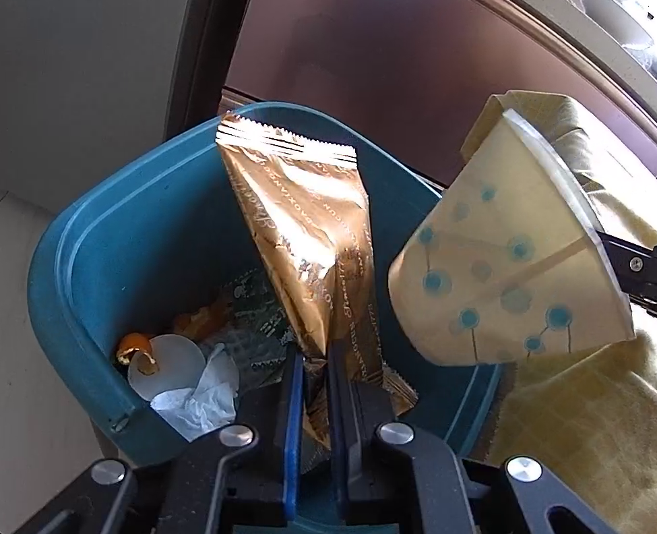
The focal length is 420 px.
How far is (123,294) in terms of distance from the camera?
0.222 m

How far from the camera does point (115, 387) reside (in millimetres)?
120

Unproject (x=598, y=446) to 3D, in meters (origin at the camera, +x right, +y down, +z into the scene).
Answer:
(0.098, 0.066, 0.117)

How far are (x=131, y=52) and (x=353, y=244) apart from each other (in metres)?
0.508

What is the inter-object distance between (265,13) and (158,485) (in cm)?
58.1

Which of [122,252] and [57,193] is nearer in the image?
[122,252]

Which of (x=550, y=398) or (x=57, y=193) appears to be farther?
(x=57, y=193)

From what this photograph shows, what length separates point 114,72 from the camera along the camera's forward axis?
19.44 inches

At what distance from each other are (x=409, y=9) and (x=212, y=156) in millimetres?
393

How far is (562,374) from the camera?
0.143m

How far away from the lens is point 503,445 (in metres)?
0.142

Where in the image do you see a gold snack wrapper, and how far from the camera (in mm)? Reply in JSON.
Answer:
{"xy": [308, 237], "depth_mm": 131}

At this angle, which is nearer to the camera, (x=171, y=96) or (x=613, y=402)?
(x=613, y=402)

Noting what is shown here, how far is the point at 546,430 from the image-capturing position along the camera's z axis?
0.433 ft

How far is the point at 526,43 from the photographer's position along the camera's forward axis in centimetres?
44.7

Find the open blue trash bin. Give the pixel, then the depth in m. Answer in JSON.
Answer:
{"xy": [84, 272], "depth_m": 0.164}

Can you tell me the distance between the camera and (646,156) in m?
0.515

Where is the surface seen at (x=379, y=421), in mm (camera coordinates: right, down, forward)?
(11, 34, 88)

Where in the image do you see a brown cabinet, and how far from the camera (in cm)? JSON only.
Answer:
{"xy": [374, 36], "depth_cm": 49.3}

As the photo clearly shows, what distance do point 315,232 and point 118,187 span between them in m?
0.100
